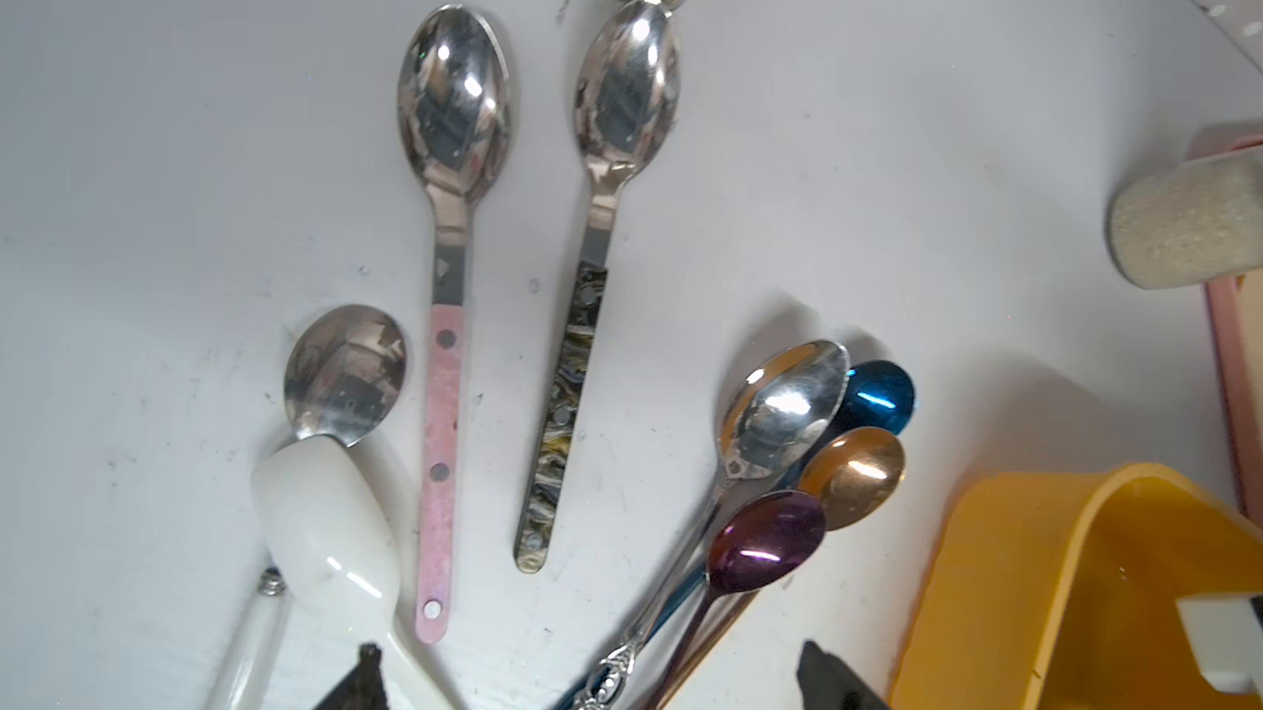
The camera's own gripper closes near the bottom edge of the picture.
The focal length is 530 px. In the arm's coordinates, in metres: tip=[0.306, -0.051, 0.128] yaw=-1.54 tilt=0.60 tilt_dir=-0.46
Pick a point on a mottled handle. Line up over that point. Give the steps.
Mottled handle: at (532, 542)
Spot straight below the gripper: (503, 535)
Gap right in the picture ≈ 0.010 m
Gap up in the picture ≈ -0.001 m
Picture right, in the arm's axes = (cos(yaw), sin(yaw)) = (cos(-1.54), sin(-1.54)) = (0.031, -1.000)
Picture up, in the arm's axes = (-sin(yaw), cos(yaw)) = (1.000, 0.031)
Move = gap right * picture right + gap up * picture up = 0.010 * (0.031, -1.000) + (-0.001) * (1.000, 0.031) = (-0.001, -0.010) m
New position = tip + move = (0.306, -0.051) + (-0.001, -0.010) = (0.305, -0.061) m
Length of the move = sqrt((-0.001)^2 + (-0.010)^2) = 0.010 m
Lined up already (within 0.02 m)? 0.010 < 0.02, so yes
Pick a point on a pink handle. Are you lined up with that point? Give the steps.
Pink handle: at (443, 376)
Spot straight below the gripper: (503, 535)
Gap right in the picture ≈ -0.023 m
Gap up in the picture ≈ 0.058 m
Picture right, in the arm's axes = (cos(yaw), sin(yaw)) = (cos(-1.54), sin(-1.54)) = (0.031, -1.000)
Picture up, in the arm's axes = (-sin(yaw), cos(yaw)) = (1.000, 0.031)
Move = gap right * picture right + gap up * picture up = -0.023 * (0.031, -1.000) + 0.058 * (1.000, 0.031) = (0.057, 0.025) m
New position = tip + move = (0.306, -0.051) + (0.057, 0.025) = (0.363, -0.026) m
Length of the move = sqrt(0.057^2 + 0.025^2) = 0.062 m
Lined up (within 0.02 m)? 0.062 >= 0.02, so no
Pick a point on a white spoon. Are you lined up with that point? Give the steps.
White spoon: at (328, 535)
Spot straight below the gripper: (503, 535)
Gap right in the picture ≈ -0.060 m
Gap up in the picture ≈ 0.008 m
Picture right, in the arm's axes = (cos(yaw), sin(yaw)) = (cos(-1.54), sin(-1.54)) = (0.031, -1.000)
Picture up, in the arm's axes = (-sin(yaw), cos(yaw)) = (1.000, 0.031)
Move = gap right * picture right + gap up * picture up = -0.060 * (0.031, -1.000) + 0.008 * (1.000, 0.031) = (0.006, 0.060) m
New position = tip + move = (0.306, -0.051) + (0.006, 0.060) = (0.312, 0.009) m
Length of the move = sqrt(0.006^2 + 0.060^2) = 0.060 m
Lined up (within 0.02 m)? 0.060 >= 0.02, so no
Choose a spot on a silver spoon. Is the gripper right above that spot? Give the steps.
Silver spoon: at (631, 69)
Spot straight below the gripper: (503, 535)
Gap right in the picture ≈ 0.044 m
Gap up in the picture ≈ 0.167 m
Picture right, in the arm's axes = (cos(yaw), sin(yaw)) = (cos(-1.54), sin(-1.54)) = (0.031, -1.000)
Picture up, in the arm's axes = (-sin(yaw), cos(yaw)) = (1.000, 0.031)
Move = gap right * picture right + gap up * picture up = 0.044 * (0.031, -1.000) + 0.167 * (1.000, 0.031) = (0.168, -0.039) m
New position = tip + move = (0.306, -0.051) + (0.168, -0.039) = (0.474, -0.090) m
Length of the move = sqrt(0.168^2 + (-0.039)^2) = 0.172 m
Lined up (within 0.02 m)? 0.172 >= 0.02, so no
